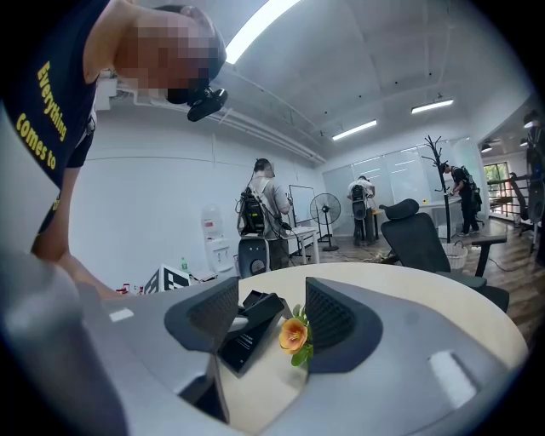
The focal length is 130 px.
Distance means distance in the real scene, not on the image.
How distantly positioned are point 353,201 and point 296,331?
10.825 ft

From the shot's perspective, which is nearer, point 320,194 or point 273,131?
point 273,131

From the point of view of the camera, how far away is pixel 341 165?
3.961 meters

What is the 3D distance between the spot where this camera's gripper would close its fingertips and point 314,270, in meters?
0.621

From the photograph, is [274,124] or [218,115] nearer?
[218,115]

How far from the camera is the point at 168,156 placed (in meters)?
1.504

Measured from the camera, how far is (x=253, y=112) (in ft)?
8.248

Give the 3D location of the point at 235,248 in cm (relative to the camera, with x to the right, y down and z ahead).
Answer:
(-61.6, 55.9, 210.2)

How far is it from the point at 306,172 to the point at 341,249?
2.661 meters

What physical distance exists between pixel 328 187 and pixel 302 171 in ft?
3.963

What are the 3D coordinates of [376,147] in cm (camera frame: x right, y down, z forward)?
(328.2, -211.6, 308.0)

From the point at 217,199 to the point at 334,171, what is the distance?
13.148 ft

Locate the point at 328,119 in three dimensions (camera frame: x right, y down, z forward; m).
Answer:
(1.623, -2.754, 3.020)

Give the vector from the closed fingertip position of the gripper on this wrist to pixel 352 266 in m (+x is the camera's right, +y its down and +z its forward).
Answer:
(0.413, 0.204, 0.458)

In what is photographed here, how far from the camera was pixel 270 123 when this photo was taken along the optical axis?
289.1cm

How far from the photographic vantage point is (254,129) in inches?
84.94

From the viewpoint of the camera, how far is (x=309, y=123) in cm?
335.9

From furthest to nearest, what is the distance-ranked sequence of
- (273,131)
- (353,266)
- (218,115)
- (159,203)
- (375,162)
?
(375,162)
(273,131)
(218,115)
(159,203)
(353,266)

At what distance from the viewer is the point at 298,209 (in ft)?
9.871

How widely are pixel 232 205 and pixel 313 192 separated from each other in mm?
2496

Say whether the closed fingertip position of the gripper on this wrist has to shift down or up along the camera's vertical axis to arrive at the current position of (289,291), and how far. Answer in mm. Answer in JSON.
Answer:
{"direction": "down", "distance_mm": 263}

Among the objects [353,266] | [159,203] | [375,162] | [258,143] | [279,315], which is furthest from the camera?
[375,162]

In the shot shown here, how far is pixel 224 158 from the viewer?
2.152 meters

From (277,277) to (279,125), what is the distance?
3760mm

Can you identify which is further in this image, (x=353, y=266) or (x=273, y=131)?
(x=273, y=131)

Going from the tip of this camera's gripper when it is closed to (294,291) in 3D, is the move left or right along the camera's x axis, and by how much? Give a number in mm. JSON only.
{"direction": "right", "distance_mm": 99}

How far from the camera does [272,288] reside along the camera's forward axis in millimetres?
530
